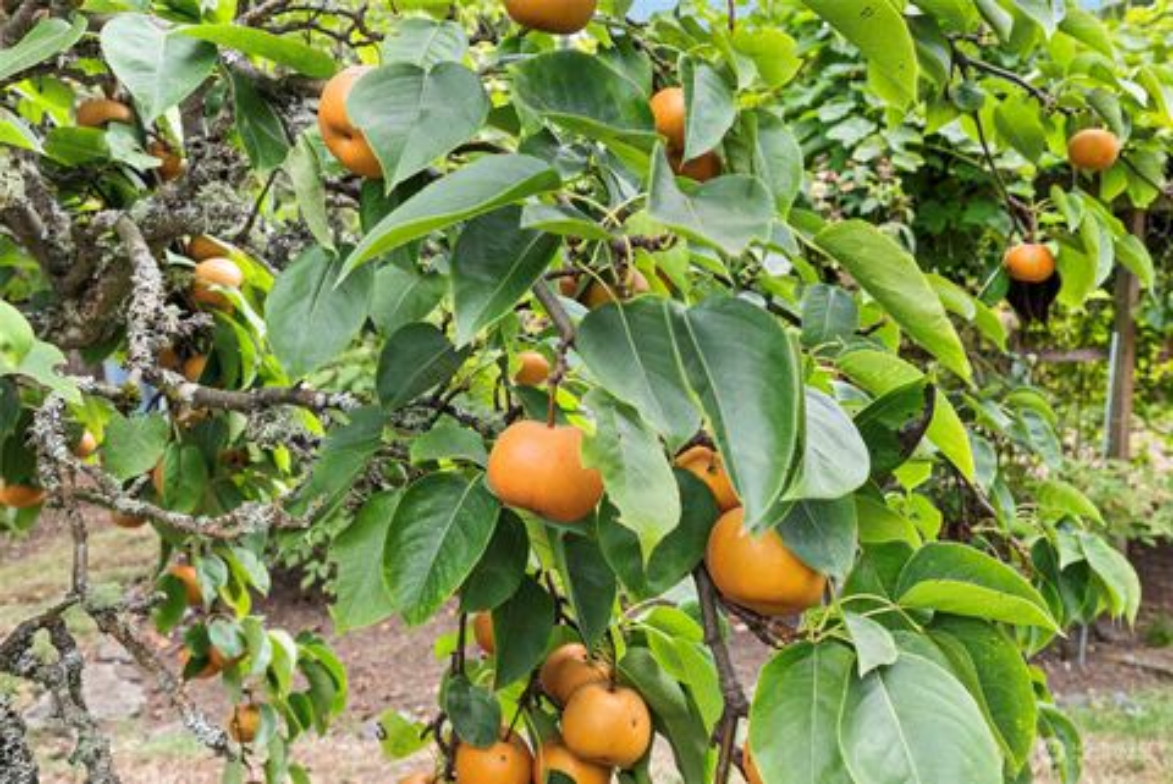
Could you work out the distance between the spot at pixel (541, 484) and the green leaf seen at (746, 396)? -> 0.155 m
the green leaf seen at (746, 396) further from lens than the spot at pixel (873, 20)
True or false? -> false
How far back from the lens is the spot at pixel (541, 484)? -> 0.998 m
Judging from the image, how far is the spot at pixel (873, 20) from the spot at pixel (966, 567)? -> 0.327 m
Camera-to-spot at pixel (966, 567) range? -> 1.029 m
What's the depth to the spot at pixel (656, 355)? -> 0.939 m
